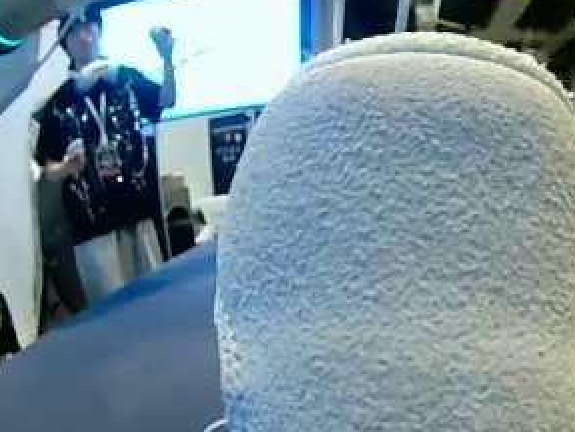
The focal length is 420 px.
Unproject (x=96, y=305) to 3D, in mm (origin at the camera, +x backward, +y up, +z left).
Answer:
(-449, -89, 228)

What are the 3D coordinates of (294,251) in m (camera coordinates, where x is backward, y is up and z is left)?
(-0.061, -0.005, -0.001)

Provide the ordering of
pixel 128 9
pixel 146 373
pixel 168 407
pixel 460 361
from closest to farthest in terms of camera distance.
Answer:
pixel 460 361, pixel 168 407, pixel 146 373, pixel 128 9

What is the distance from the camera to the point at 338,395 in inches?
2.06

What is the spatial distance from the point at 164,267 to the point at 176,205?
10.896 feet

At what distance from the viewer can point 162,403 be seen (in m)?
0.215

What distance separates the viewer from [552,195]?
5.2cm

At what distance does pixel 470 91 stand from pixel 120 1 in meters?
2.322

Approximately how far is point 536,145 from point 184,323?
33.2 cm

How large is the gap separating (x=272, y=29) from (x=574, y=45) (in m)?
6.017

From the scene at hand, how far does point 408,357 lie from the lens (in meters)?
0.051

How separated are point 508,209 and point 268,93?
6.510 ft

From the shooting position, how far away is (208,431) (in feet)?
0.593

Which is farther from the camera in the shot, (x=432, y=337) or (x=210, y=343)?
(x=210, y=343)

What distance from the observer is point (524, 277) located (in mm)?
50

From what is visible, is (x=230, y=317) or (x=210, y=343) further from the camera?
(x=210, y=343)

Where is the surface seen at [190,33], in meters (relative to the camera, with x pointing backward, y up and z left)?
(-1.906, 0.889, 0.527)

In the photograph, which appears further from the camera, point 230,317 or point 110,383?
point 110,383

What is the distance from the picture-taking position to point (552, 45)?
543.1 centimetres

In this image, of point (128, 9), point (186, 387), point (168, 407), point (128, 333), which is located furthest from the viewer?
point (128, 9)

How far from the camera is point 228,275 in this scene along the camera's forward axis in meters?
0.067

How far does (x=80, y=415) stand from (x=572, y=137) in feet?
0.869

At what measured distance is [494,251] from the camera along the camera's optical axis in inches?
2.02
